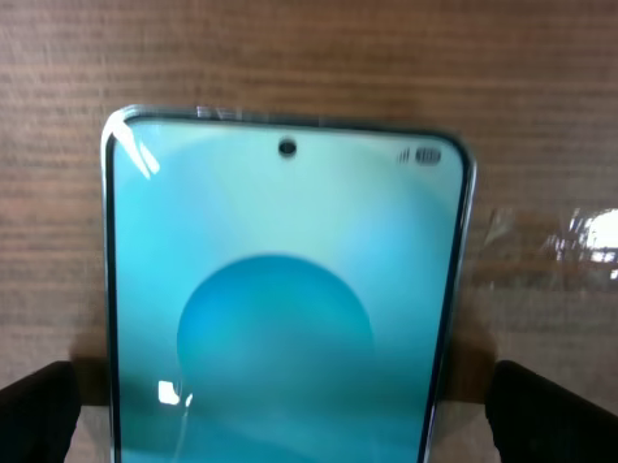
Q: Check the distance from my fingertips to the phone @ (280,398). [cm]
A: 0.4 cm
